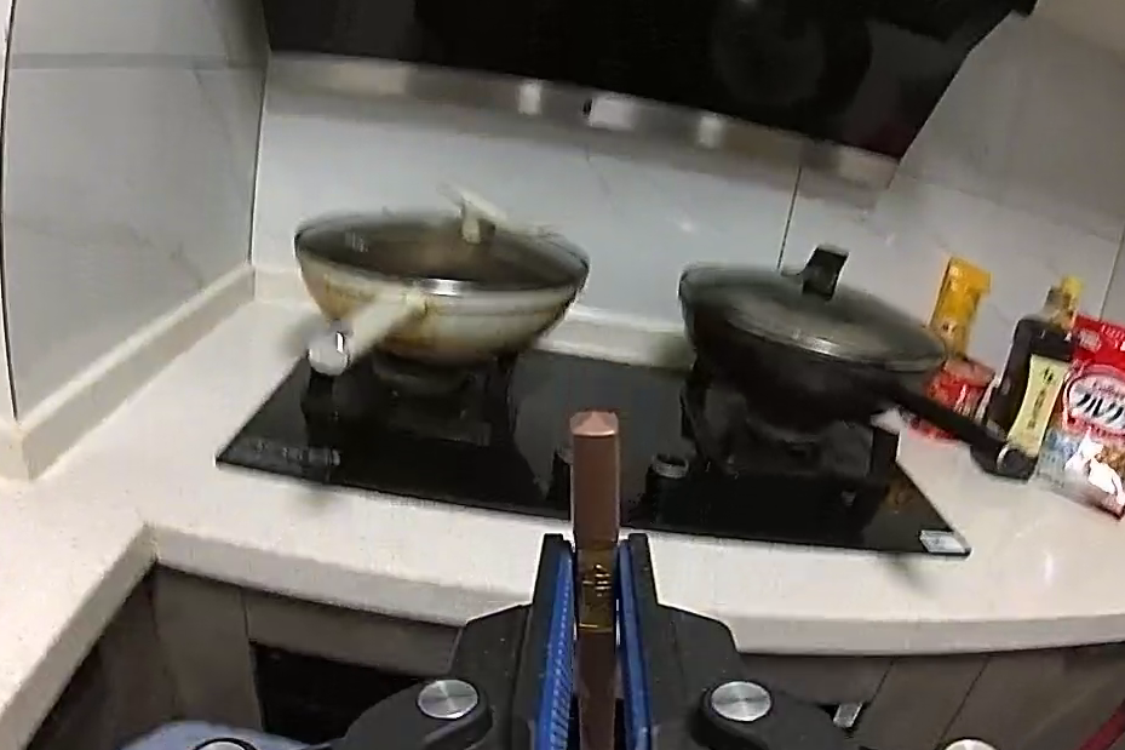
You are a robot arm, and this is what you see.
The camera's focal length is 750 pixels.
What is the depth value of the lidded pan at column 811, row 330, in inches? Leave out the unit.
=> 28.4
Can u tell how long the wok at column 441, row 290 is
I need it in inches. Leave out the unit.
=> 11.6
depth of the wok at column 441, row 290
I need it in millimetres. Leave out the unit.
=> 664
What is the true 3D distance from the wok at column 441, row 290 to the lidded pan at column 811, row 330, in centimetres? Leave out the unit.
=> 36.2
